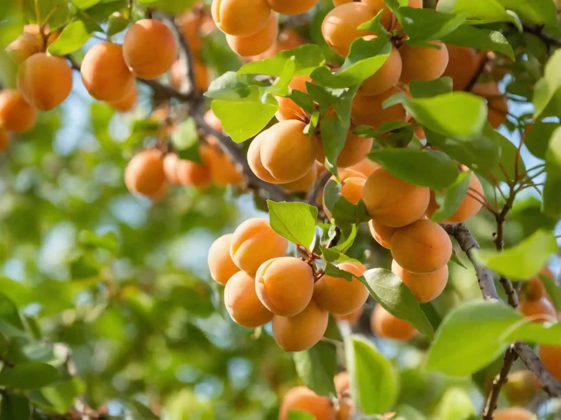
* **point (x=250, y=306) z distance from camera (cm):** 72.4
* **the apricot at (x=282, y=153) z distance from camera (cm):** 68.8
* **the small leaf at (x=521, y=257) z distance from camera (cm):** 50.1
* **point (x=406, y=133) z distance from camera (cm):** 69.1
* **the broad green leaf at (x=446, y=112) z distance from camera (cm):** 53.5
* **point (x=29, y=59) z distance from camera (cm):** 88.0
